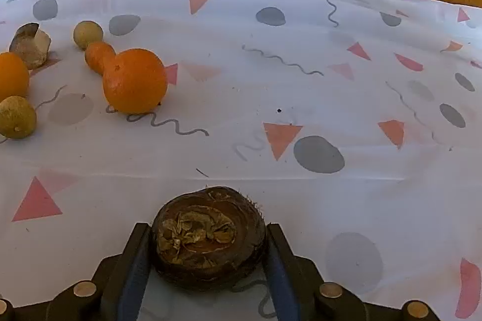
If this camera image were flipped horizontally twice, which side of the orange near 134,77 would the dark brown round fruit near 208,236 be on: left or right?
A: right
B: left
A
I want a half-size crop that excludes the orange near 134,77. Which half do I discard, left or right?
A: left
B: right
A
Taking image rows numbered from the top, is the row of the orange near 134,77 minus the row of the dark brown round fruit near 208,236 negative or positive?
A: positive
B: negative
B
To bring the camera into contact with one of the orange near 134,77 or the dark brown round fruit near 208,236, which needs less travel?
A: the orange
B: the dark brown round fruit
B
